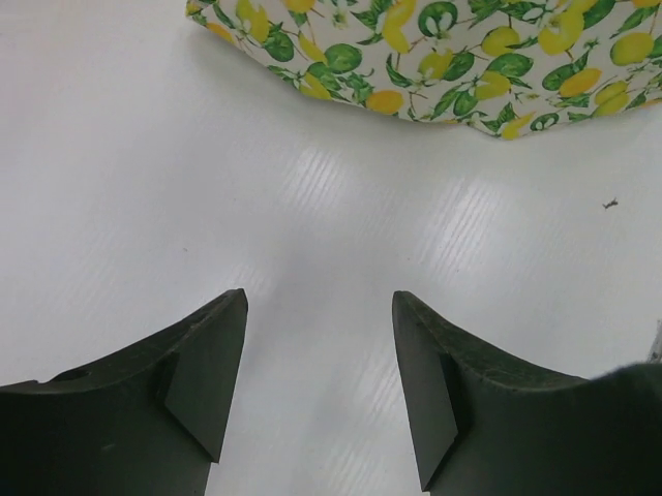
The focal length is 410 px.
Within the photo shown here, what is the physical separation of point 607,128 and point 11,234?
41.2 cm

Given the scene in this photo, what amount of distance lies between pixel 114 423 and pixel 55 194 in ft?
0.807

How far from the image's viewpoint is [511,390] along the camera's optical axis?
53mm

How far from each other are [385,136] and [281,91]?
0.077 meters

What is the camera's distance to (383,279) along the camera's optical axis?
0.879ft

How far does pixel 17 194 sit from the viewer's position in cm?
24.9

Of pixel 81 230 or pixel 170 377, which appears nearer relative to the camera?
pixel 170 377

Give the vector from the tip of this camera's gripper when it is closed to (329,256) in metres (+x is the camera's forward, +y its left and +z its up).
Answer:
(0.116, -0.003, 0.014)

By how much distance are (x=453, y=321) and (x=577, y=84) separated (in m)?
0.169

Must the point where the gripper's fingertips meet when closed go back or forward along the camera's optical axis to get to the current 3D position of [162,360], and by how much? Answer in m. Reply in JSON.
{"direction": "back", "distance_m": 0.066}

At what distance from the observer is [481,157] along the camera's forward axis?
28.4 cm

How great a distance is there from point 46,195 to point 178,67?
118 mm

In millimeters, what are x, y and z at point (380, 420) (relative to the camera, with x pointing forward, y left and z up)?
(259, -30, -107)

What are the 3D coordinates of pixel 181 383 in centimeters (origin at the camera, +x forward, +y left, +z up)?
(8.6, 3.2, -2.8)

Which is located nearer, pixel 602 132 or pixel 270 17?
pixel 270 17

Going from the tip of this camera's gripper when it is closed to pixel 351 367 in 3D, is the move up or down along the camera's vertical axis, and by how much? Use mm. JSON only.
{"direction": "down", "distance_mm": 57}

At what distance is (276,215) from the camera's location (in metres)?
0.264

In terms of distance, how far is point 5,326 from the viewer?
0.241m

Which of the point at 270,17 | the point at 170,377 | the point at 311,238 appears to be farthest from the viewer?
the point at 311,238

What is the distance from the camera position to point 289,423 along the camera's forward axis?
0.830 feet

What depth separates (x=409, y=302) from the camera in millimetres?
125

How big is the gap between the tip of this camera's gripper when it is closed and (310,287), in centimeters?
11.3

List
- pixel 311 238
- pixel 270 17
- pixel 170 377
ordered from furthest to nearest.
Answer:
1. pixel 311 238
2. pixel 270 17
3. pixel 170 377

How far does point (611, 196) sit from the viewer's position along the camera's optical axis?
0.292 metres

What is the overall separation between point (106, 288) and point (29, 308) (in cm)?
4.6

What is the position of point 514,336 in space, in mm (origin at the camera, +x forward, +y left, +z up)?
(274, -123, -56)

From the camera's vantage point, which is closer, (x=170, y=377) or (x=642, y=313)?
(x=170, y=377)
